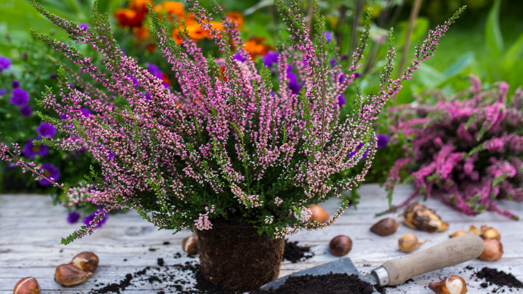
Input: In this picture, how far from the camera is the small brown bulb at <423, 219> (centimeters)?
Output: 78.5 centimetres
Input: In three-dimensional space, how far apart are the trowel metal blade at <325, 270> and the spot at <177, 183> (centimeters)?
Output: 21.8 centimetres
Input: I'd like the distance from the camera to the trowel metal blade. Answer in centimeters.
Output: 66.0 centimetres
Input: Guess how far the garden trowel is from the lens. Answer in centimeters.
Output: 65.3 centimetres
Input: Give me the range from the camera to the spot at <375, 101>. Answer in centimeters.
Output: 57.3 centimetres
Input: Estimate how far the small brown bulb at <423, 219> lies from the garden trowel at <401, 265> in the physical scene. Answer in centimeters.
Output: 15.1 centimetres
